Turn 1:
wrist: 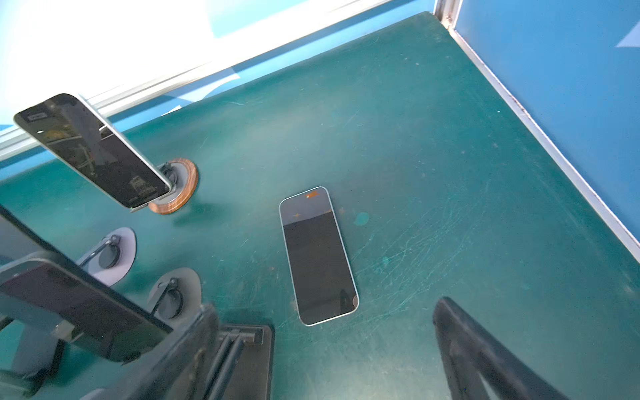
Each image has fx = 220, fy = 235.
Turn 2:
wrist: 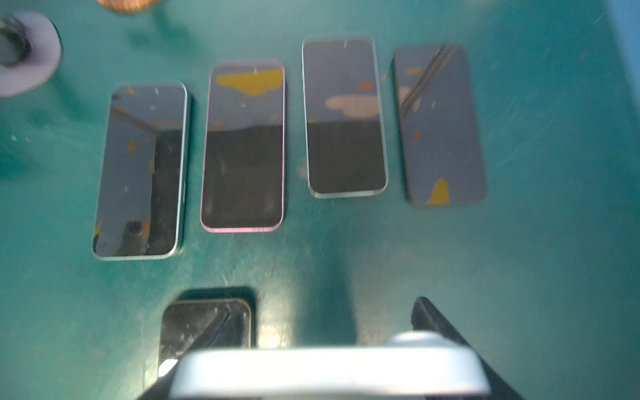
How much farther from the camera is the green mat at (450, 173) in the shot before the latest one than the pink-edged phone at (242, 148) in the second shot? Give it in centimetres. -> 8.0 cm
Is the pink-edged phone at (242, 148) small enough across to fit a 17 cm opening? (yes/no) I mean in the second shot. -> yes
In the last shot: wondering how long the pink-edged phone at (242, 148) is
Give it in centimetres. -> 15.3 cm
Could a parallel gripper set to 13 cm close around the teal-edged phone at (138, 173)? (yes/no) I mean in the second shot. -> yes
